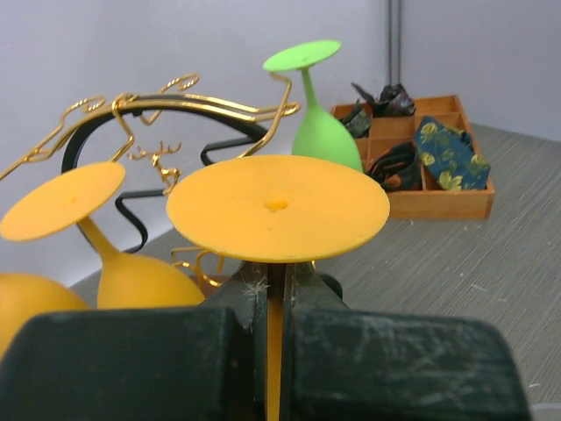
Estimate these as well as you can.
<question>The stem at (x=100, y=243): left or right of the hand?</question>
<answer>left</answer>
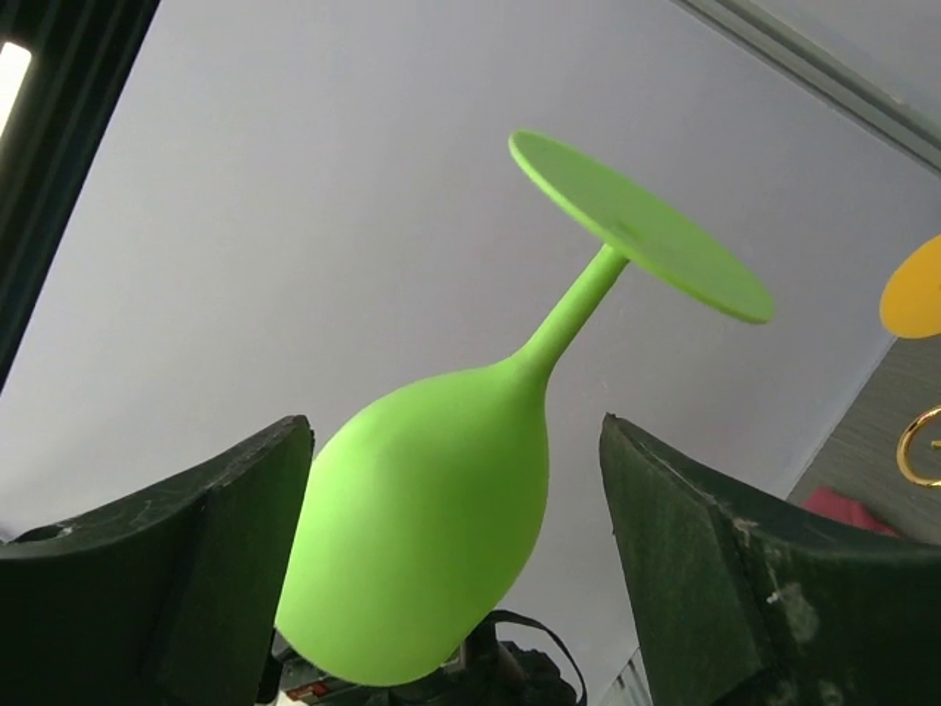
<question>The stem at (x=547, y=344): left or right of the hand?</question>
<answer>right</answer>
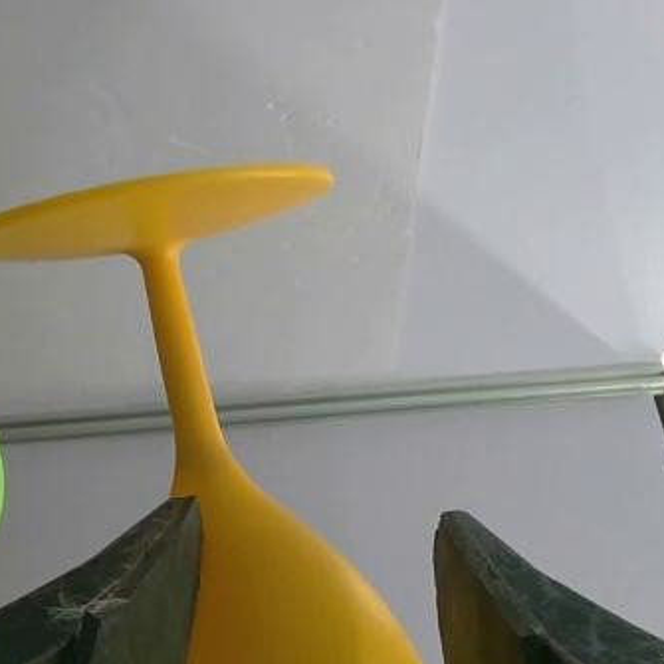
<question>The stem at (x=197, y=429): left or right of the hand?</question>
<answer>left</answer>
